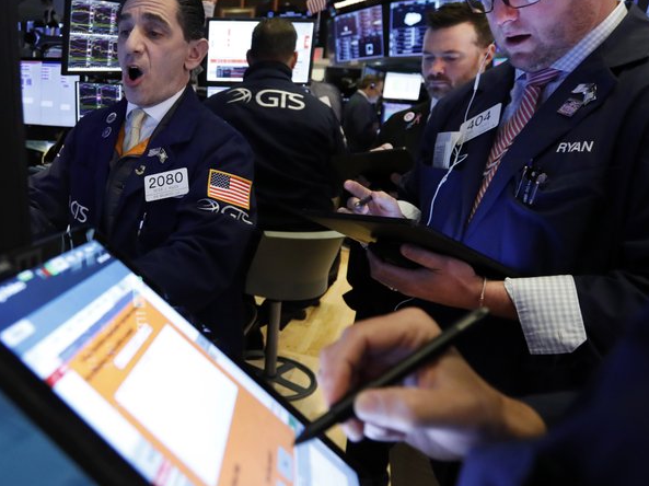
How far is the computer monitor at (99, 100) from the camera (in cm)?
272.3
